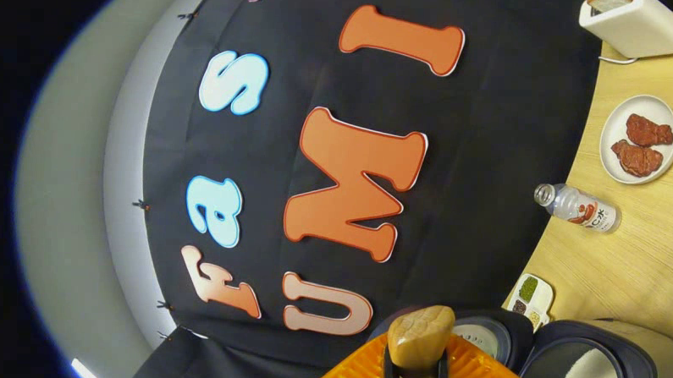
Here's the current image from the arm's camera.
- what is distance of the spoon near (420, 335) to the camera
Reply in plain English.
- From where the picture was taken, the spoon near (420, 335) is about 8.4cm away.
- In this picture, how far from the camera is the small seasoning dish near (531, 297)? Reply in plain English.
- The distance between the lens and the small seasoning dish near (531, 297) is 52.2cm.
- When you look at this picture and think about how far things are from the camera, which would you say is nearer, the spot at (537, 234) or the spot at (600, 123)? Reply in plain English.
- Weighing the spot at (537, 234) against the spot at (600, 123) for camera distance, the nearer is the spot at (600, 123).
- Of the spot at (427, 36) and the spot at (231, 42), which is a longer way from the camera? Reply in plain English.
- From the camera's viewpoint, the farther of the spot at (427, 36) and the spot at (231, 42) is the spot at (231, 42).
- Checking: how far is the spot at (578, 238) from my camera right now? Reply in plain English.
- The distance between the lens and the spot at (578, 238) is 42.4cm.
- Looking at this photo, what's the depth of the spot at (246, 312)? Reply in plain English.
- The distance between the lens and the spot at (246, 312) is 90.9cm.
- distance camera the spot at (385, 257)
Reply in plain English.
- Relative to the camera, the spot at (385, 257) sits at a depth of 70.8cm.
